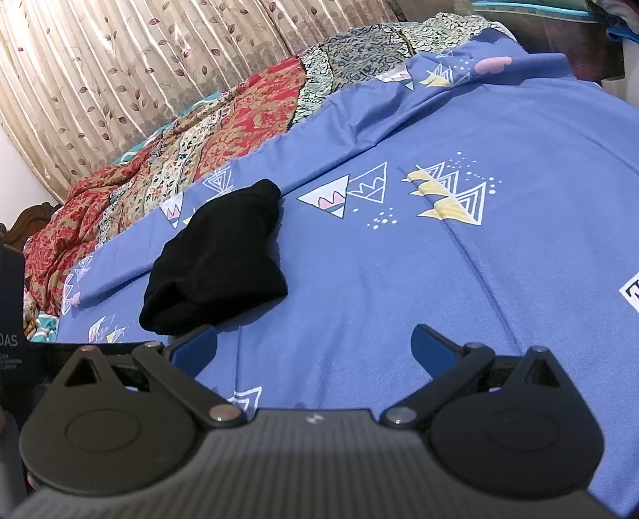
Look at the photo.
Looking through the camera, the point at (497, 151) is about 0.324 meters away.
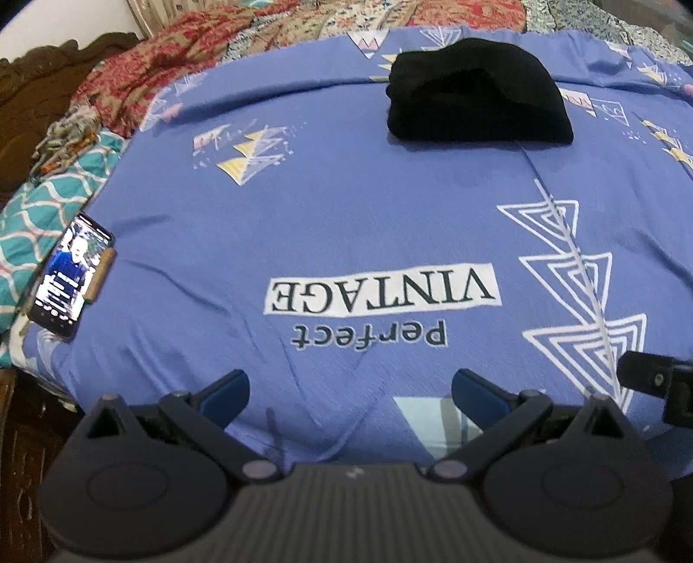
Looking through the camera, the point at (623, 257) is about 0.196 meters away.
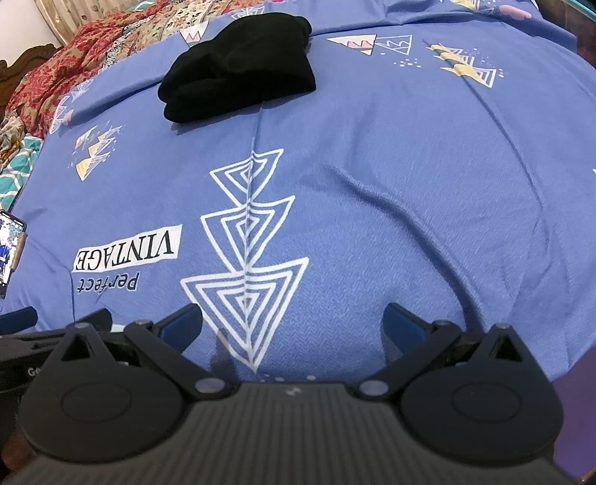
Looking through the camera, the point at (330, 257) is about 0.192 meters away.
